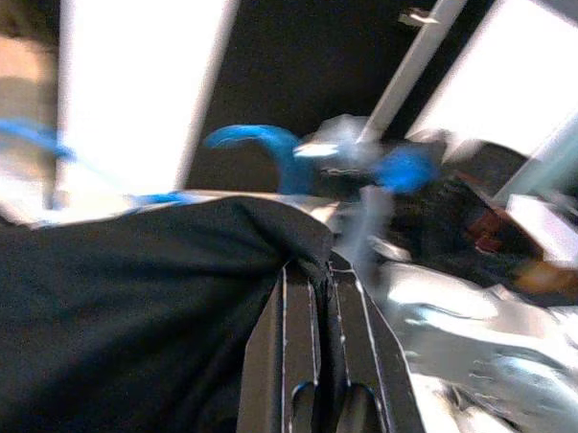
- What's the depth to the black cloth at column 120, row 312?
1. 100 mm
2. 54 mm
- 1
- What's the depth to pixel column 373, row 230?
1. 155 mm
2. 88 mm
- 1
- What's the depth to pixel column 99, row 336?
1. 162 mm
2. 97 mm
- 2
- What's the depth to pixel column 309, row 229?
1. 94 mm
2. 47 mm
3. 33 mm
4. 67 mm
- 1
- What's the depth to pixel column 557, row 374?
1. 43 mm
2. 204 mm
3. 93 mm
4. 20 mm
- 2
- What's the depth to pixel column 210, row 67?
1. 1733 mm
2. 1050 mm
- 2
